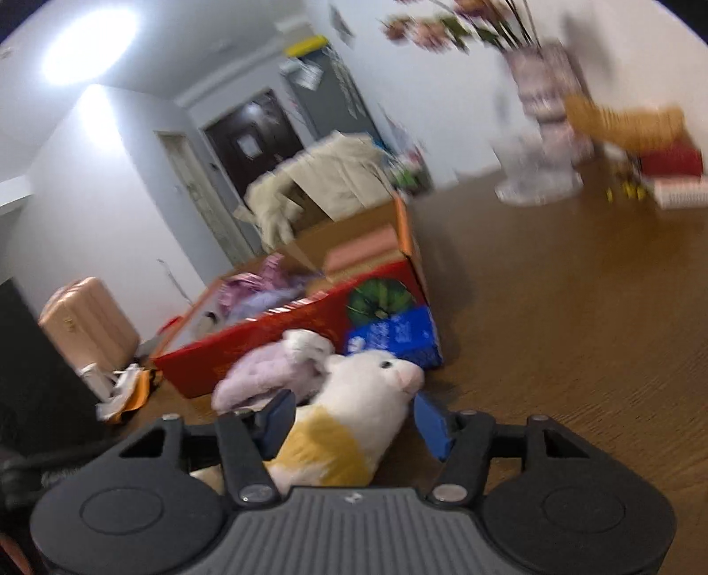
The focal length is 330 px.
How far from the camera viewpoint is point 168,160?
2.76 metres

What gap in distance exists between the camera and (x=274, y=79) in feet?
11.70

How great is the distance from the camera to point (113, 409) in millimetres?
407

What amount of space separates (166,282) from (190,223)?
2.126ft

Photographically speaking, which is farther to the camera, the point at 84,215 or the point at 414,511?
the point at 84,215

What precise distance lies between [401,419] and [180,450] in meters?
0.14

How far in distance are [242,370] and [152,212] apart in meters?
2.83

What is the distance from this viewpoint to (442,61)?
2.799ft

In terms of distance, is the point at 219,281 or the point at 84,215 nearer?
the point at 219,281

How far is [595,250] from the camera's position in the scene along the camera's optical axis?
25.4 cm

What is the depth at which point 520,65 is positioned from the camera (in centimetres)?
39.0

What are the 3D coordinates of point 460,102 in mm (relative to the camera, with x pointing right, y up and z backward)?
(372, 773, -943)

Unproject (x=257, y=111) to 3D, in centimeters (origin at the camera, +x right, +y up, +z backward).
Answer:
(-139.1, 292.3, -379.9)

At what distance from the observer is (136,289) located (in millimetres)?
2643

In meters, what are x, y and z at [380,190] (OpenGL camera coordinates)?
(0.083, 0.437, -1.060)

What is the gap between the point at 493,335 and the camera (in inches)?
9.47

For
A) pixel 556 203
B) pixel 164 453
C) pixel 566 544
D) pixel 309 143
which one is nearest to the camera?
pixel 566 544

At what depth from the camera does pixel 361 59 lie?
68.67 inches

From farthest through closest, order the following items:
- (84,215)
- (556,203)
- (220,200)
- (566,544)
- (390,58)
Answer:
(220,200), (84,215), (390,58), (556,203), (566,544)

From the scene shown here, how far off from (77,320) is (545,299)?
79.1cm

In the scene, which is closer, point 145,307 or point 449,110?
point 449,110

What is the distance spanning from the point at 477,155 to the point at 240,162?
4091mm

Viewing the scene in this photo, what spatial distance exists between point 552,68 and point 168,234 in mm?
2892
